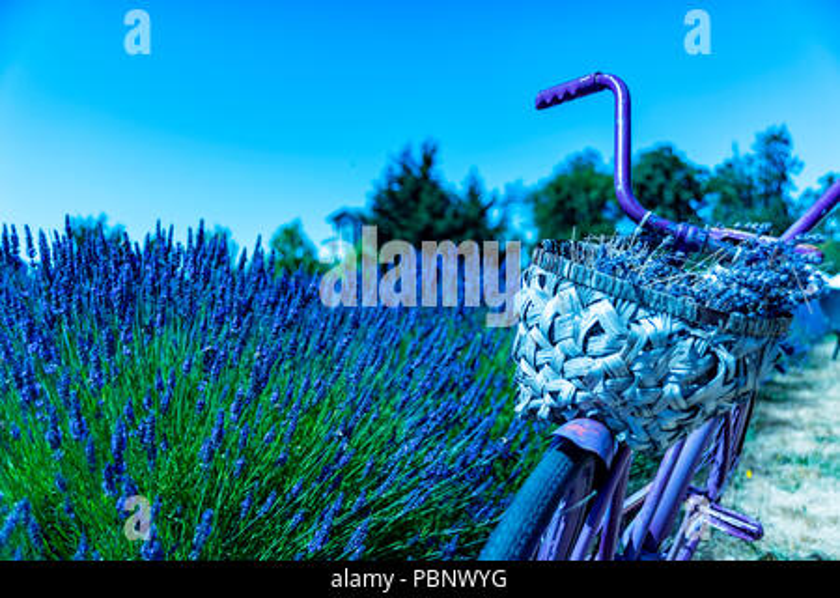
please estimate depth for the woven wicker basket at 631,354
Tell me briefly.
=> Estimated at 117.1 centimeters.
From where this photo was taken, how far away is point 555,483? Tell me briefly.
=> Approximately 117.6 centimeters.
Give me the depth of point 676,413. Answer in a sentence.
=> Point 676,413 sits about 122.7 centimeters away.
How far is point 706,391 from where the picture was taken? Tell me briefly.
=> Around 120.0 centimeters.
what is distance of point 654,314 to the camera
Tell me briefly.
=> Somewhere near 117.4 centimeters.
